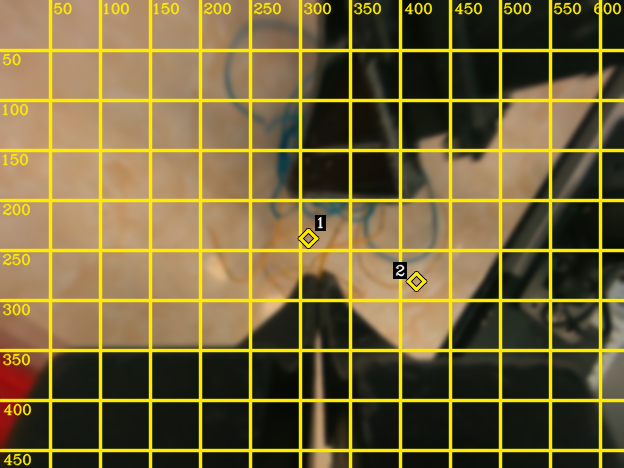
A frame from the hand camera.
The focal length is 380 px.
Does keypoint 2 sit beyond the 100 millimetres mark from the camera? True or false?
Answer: true
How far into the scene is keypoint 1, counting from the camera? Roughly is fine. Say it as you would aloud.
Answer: two hundred eighty-nine millimetres
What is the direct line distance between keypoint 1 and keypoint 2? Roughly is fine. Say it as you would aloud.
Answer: ninety-five millimetres
